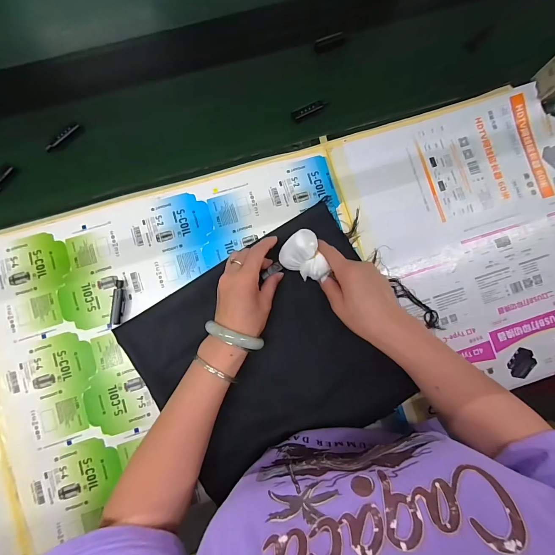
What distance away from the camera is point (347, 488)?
23.4cm

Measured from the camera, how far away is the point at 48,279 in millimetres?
392

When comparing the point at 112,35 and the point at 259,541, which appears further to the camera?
the point at 112,35

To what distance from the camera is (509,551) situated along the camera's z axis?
179mm

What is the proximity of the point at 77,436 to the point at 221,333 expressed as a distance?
9.27 inches

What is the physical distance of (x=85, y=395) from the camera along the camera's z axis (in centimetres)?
37.9

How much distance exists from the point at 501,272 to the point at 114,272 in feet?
1.723

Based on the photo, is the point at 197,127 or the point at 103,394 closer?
the point at 103,394

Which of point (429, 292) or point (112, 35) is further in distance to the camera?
point (112, 35)

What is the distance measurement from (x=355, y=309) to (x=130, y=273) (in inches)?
11.34

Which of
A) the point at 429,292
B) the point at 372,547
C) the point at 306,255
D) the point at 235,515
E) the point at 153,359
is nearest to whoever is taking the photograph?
the point at 372,547

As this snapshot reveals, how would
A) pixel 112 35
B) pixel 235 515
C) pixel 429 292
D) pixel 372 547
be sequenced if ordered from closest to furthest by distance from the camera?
pixel 372 547 < pixel 235 515 < pixel 429 292 < pixel 112 35

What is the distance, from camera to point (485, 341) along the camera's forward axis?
1.335ft

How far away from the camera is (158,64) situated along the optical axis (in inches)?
18.98

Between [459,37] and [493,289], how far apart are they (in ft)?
1.247

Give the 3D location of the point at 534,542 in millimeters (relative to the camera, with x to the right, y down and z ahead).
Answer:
(153, 158, 180)

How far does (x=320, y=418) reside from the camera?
364mm

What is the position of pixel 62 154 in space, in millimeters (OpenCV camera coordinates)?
(-320, -183, 450)

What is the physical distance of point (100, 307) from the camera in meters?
0.392

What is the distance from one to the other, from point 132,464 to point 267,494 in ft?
0.486

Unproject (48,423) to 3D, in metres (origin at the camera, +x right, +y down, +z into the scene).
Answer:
(-0.283, 0.180, 0.373)

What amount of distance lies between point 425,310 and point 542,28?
0.503 meters

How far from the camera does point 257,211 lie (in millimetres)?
413
